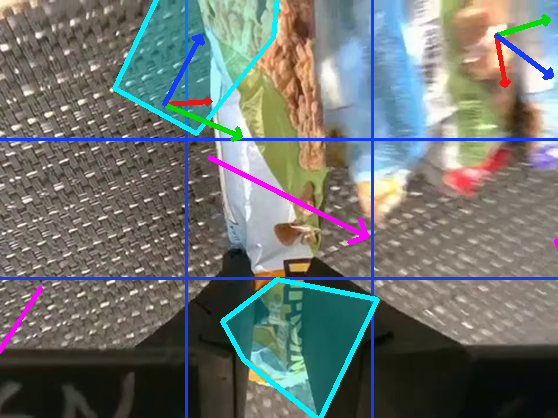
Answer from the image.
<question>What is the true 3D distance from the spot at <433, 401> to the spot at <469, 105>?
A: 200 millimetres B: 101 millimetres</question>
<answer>B</answer>
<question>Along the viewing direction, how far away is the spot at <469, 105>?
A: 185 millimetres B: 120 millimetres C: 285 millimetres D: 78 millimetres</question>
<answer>B</answer>
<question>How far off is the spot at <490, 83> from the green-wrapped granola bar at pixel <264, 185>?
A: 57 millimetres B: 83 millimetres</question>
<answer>B</answer>
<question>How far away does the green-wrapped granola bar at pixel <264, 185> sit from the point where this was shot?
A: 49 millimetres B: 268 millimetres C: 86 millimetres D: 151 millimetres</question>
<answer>C</answer>
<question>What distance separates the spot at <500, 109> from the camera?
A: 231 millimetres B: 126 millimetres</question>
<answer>B</answer>
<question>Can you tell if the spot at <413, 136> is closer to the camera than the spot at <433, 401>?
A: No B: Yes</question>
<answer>A</answer>
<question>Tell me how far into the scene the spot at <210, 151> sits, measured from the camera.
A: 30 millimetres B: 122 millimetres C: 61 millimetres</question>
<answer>B</answer>
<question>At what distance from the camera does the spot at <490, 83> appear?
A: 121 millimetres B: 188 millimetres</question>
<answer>A</answer>
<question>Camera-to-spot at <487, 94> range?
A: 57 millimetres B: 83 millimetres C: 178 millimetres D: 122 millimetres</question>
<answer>D</answer>
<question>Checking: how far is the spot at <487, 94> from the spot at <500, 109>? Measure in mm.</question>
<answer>8 millimetres.</answer>
